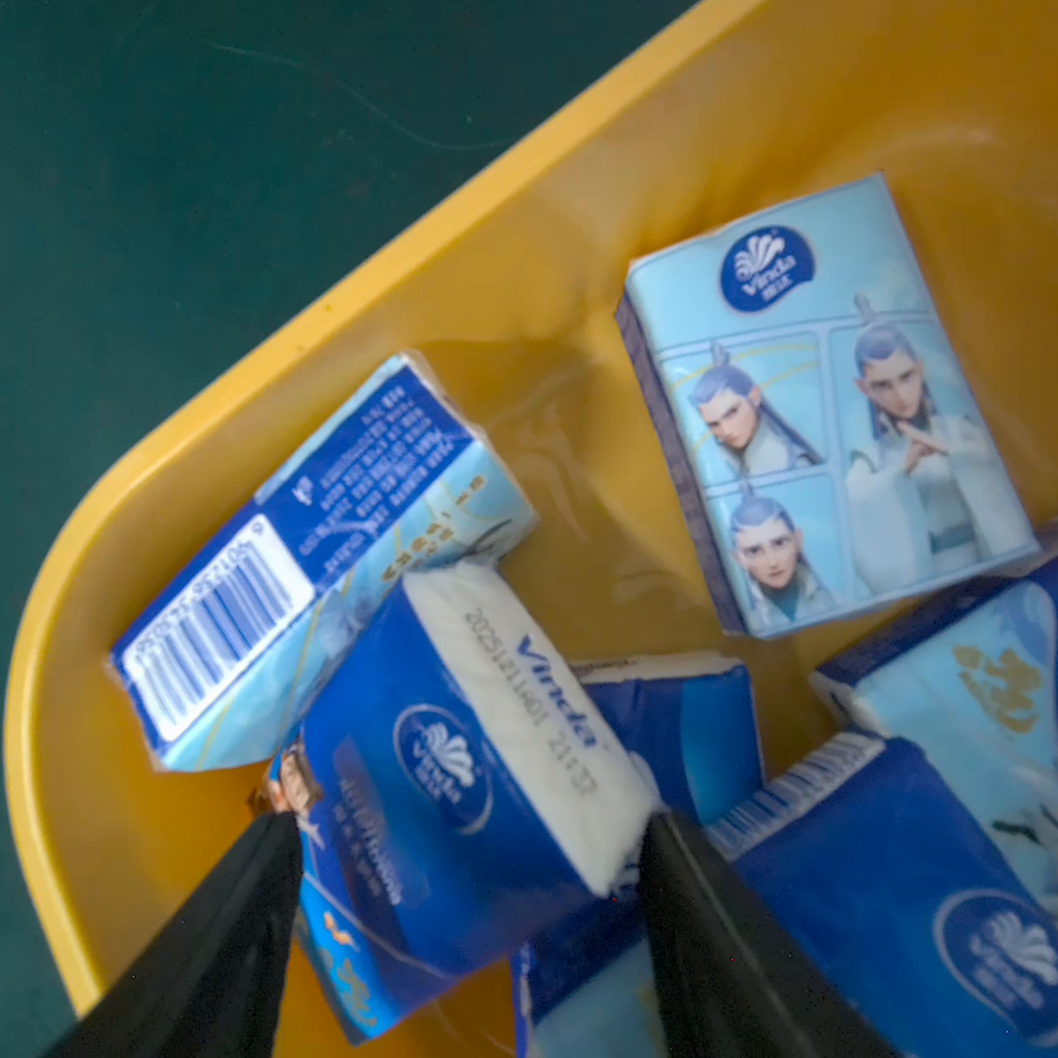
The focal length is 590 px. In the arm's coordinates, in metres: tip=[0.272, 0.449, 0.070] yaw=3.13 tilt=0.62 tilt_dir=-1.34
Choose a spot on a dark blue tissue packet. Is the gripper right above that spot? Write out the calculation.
Dark blue tissue packet: at (443, 807)
Going straight down, the gripper lands at: (450, 861)
Gap right in the picture ≈ 0.000 m
Gap up in the picture ≈ 0.009 m
Picture right, in the arm's axes = (cos(yaw), sin(yaw)) = (cos(3.13), sin(3.13)) = (-1.000, 0.012)
Picture up, in the arm's axes = (-sin(yaw), cos(yaw)) = (-0.012, -1.000)
Move = gap right · picture right + gap up · picture up = 0.000 · (-1.000, 0.012) + 0.009 · (-0.012, -1.000) = (0.000, -0.009) m
Target = tip + move = (0.272, 0.449) + (0.000, -0.009) = (0.272, 0.440) m
Length of the move = √(0.000² + (-0.009)²) = 0.009 m
Lined up (within 0.02 m)? 0.009 < 0.02, so yes
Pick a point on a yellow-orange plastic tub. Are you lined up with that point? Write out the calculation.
Yellow-orange plastic tub: at (60, 779)
Going straight down, the gripper lands at: (450, 861)
Gap right in the picture ≈ -0.064 m
Gap up in the picture ≈ 0.010 m
Picture right, in the arm's axes = (cos(yaw), sin(yaw)) = (cos(3.13), sin(3.13)) = (-1.000, 0.012)
Picture up, in the arm's axes = (-sin(yaw), cos(yaw)) = (-0.012, -1.000)
Move = gap right · picture right + gap up · picture up = -0.064 · (-1.000, 0.012) + 0.010 · (-0.012, -1.000) = (0.064, -0.011) m
Target = tip + move = (0.272, 0.449) + (0.064, -0.011) = (0.336, 0.438) m
Length of the move = √(0.064² + (-0.011)²) = 0.065 m
Lined up (within 0.02 m)? 0.065 ≥ 0.02, so no
